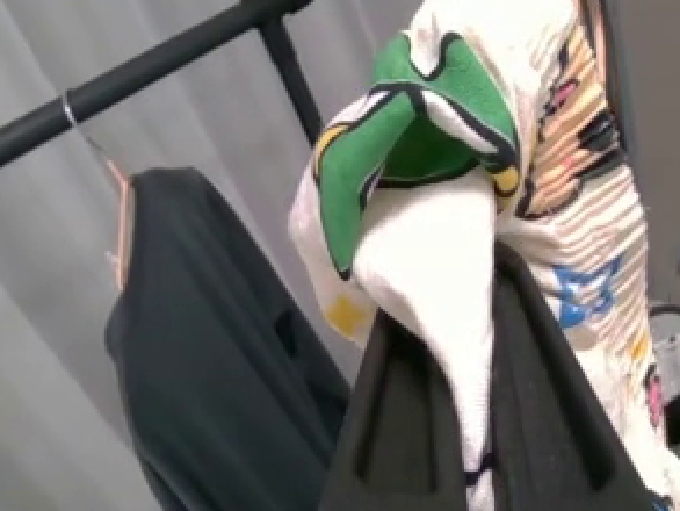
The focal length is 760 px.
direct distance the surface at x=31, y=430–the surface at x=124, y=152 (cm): 46
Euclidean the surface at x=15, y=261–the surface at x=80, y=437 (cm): 31
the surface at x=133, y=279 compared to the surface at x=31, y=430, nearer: surface at x=133, y=279
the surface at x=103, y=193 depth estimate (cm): 122
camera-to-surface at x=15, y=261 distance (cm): 116
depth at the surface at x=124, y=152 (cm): 118
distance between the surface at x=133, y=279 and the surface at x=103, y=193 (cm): 69
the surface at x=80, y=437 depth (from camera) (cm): 125
